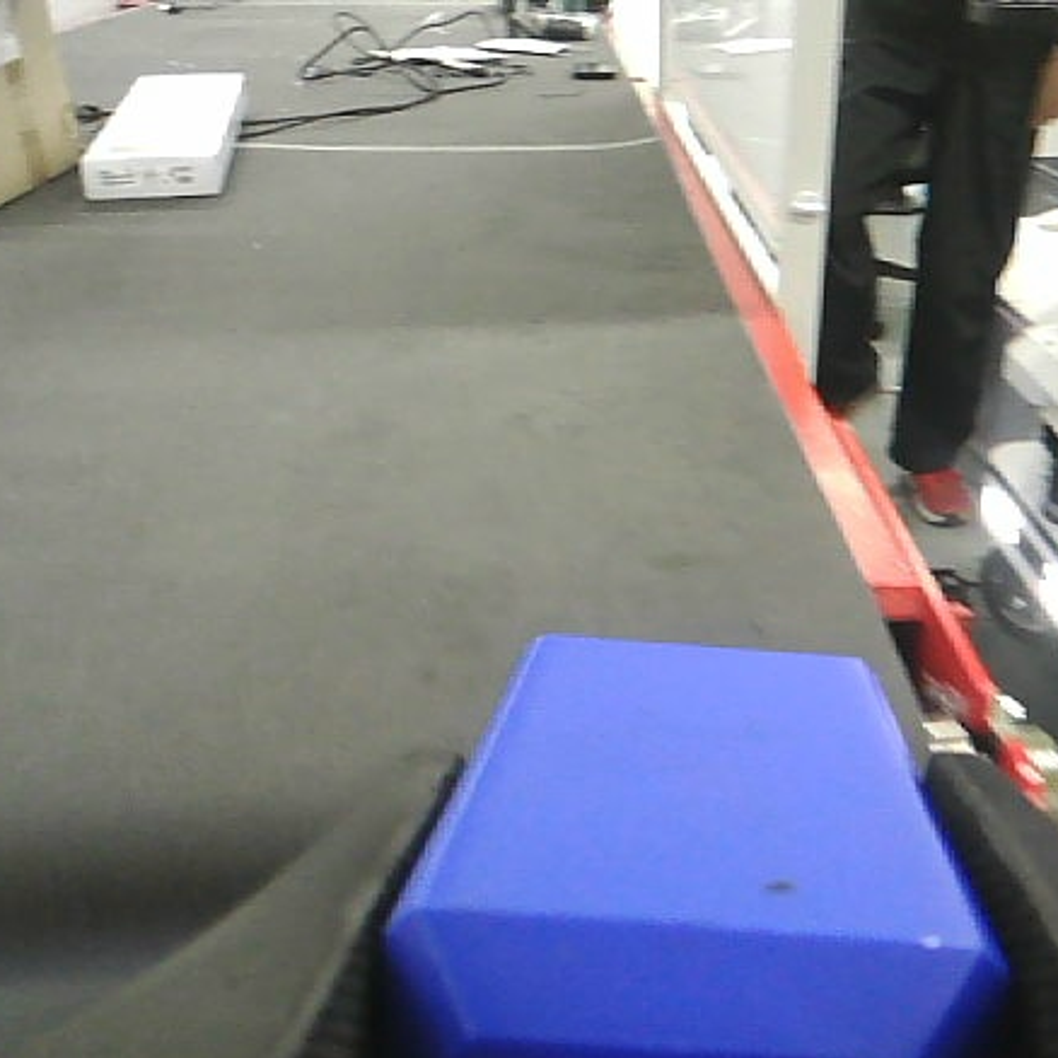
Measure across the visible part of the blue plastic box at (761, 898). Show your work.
Real size ≈ 4.4 cm
Opposite edges: (402, 898), (972, 898)
Size in pixels = 972 − 402 = 570 px
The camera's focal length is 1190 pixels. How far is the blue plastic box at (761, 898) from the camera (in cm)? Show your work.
Distance from the camera = focal length × real size / size in pixels = 1190 × 4.4 / 570 = 9.2 cm
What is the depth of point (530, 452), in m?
0.790
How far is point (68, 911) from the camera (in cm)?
47.1
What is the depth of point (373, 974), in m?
0.087
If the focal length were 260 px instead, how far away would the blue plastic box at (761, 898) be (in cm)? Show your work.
Distance from the camera = focal length × real size / size in pixels = 260 × 4.4 / 570 = 2.0 cm
